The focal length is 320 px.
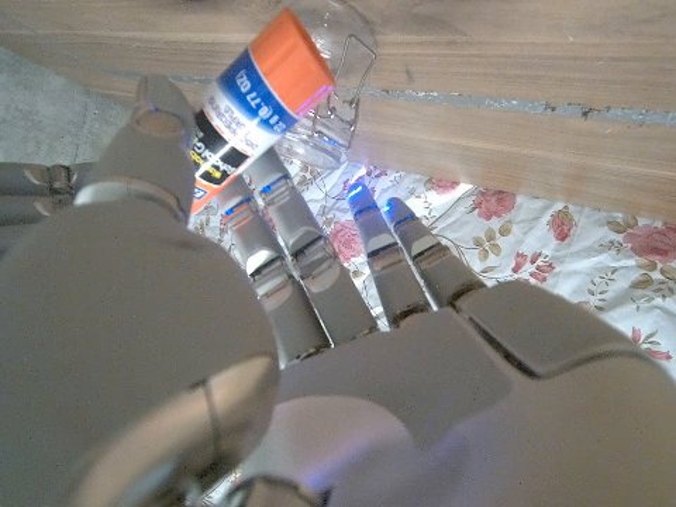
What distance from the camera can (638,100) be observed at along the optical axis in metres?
0.202

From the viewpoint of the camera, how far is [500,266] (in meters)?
0.467

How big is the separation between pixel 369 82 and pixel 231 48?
5.52 inches

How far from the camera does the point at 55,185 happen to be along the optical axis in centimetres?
19.0

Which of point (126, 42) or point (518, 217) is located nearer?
point (126, 42)

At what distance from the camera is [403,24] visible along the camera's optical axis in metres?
0.208

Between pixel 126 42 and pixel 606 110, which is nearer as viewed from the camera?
pixel 606 110

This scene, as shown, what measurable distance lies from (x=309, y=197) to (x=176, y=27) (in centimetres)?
36.8

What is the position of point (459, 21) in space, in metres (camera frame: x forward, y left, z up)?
(0.190, -0.074, 0.129)

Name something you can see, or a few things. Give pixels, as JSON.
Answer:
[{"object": "glue stick", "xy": [255, 90]}, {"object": "clear cup", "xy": [334, 104]}]

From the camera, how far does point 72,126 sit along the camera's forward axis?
2.247ft

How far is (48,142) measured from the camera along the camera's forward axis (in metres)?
0.664

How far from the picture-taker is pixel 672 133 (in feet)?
0.726

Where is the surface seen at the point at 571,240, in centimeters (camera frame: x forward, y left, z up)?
(43.3, -33.4, 1.7)

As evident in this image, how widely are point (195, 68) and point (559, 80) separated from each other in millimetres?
391

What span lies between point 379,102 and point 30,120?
2.308 feet

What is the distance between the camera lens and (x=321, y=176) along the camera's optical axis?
2.119 feet

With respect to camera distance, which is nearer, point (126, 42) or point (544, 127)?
point (544, 127)
